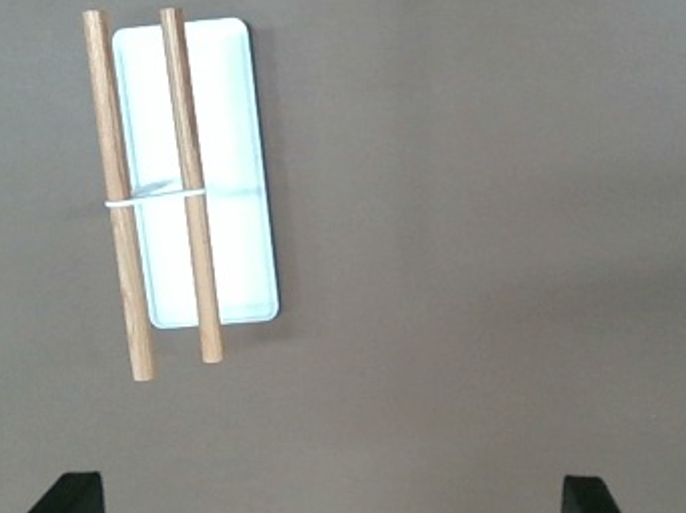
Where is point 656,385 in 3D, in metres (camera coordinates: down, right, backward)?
(0.107, 0.260, -0.634)

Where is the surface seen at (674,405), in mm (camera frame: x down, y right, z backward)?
(124, 276, -636)

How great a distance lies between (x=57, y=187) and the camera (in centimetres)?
64.6

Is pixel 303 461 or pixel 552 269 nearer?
pixel 552 269

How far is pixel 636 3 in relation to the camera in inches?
22.87

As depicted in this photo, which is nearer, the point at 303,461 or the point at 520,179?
the point at 520,179

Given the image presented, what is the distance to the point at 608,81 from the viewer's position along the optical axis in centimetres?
59.3

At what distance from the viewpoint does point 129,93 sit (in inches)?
24.42

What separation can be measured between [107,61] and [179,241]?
18.3cm

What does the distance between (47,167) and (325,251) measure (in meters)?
0.24

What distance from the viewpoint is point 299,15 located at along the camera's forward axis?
60.4 cm

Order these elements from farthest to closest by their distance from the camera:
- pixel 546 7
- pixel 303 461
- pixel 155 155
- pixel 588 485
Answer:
pixel 303 461
pixel 155 155
pixel 546 7
pixel 588 485

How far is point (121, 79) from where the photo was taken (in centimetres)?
61.9

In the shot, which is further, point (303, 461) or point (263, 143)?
point (303, 461)

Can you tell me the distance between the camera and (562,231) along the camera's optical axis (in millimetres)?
618

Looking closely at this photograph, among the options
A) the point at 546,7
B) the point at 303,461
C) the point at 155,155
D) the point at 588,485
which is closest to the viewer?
the point at 588,485

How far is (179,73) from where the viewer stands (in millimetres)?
522

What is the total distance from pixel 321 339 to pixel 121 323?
6.65 inches

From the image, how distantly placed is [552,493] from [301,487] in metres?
0.21

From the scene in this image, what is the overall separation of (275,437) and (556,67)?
1.256ft

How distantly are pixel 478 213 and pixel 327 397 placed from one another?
0.20 m

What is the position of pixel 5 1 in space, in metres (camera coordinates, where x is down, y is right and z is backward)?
(-0.204, -0.268, -0.622)

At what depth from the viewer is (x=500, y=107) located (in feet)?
1.98
